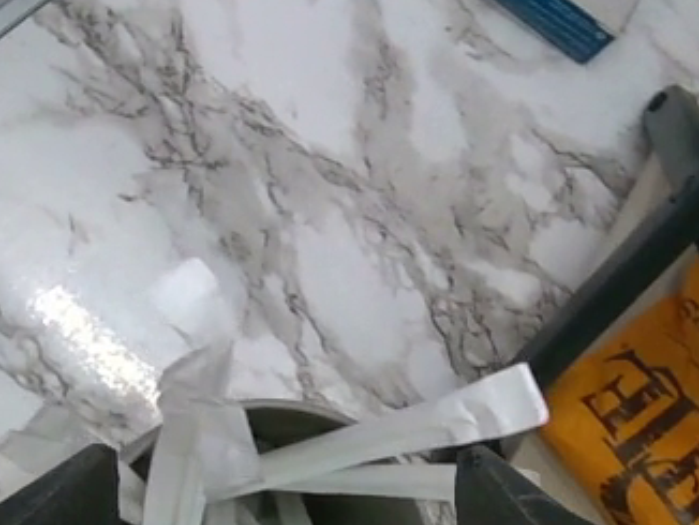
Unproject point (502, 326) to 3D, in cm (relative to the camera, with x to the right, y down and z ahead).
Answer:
(7.6, 3.3, 42.1)

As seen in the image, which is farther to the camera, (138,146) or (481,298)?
(481,298)

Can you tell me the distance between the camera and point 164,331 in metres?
0.374

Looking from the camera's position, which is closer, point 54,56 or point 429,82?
point 54,56

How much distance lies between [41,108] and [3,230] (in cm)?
5.9

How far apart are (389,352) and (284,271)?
6.3 cm

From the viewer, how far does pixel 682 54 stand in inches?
19.25

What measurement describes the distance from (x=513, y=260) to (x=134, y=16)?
21.8 centimetres

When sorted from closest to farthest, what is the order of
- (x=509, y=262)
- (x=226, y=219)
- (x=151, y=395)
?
1. (x=151, y=395)
2. (x=226, y=219)
3. (x=509, y=262)

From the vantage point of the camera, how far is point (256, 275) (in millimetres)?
392

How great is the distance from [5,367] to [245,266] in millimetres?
115

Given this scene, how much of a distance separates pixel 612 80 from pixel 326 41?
0.523 feet

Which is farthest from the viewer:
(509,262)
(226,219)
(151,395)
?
(509,262)

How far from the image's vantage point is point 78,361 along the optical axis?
1.183ft

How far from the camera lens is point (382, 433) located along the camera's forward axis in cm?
21.7

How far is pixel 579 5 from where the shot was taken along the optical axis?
0.435m

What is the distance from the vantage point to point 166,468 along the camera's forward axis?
20.2 centimetres

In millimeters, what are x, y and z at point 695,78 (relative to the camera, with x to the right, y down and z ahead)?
(193, -102, 488)

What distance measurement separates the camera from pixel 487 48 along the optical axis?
45.4 centimetres

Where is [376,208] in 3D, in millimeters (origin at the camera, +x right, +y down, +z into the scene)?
(13, -25, 416)

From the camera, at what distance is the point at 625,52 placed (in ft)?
1.567

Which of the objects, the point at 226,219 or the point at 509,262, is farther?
the point at 509,262

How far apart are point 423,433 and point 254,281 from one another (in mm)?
198
